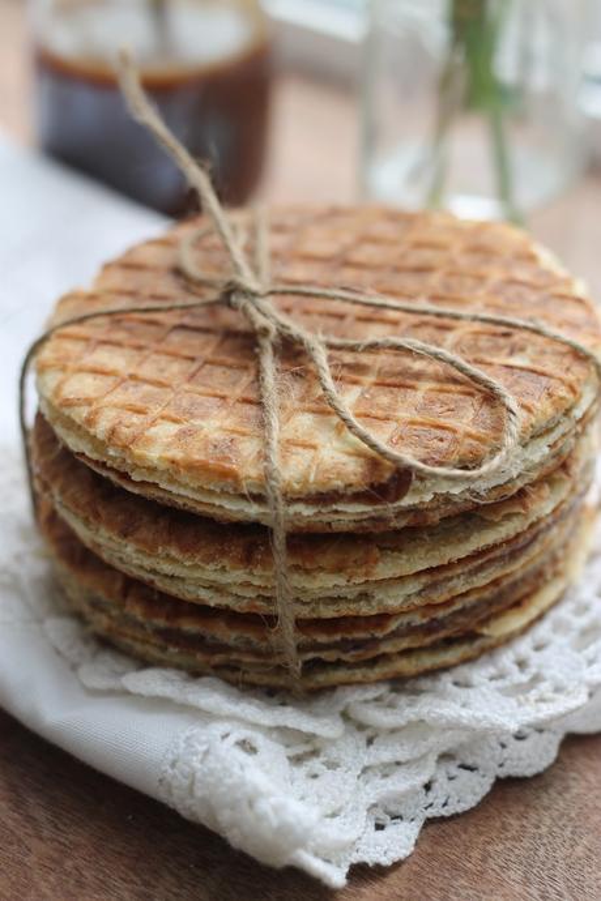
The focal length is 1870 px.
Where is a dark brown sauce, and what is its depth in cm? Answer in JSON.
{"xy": [187, 111], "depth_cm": 53.9}
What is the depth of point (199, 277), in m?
0.420
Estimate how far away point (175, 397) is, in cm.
39.0
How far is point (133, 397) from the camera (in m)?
0.389
